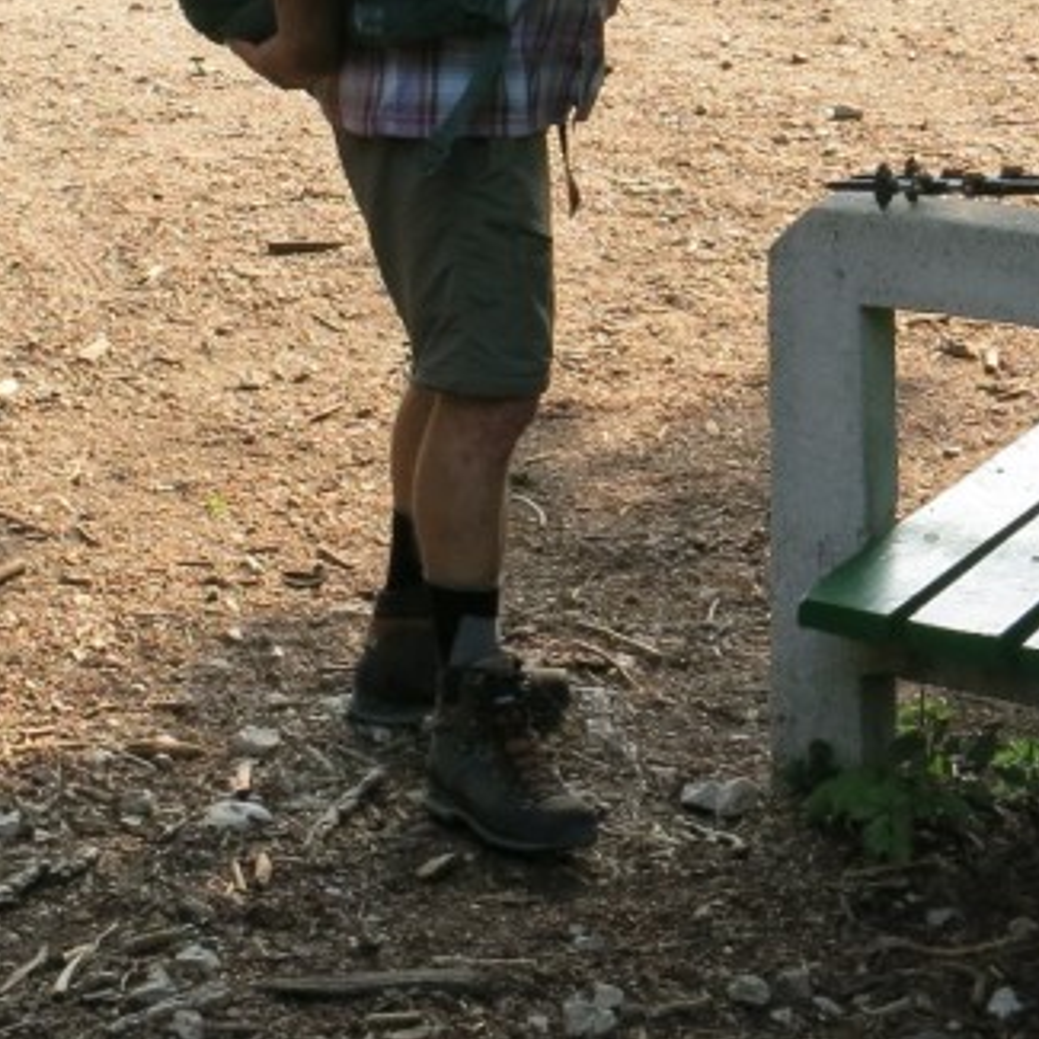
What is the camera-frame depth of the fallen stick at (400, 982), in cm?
336.7
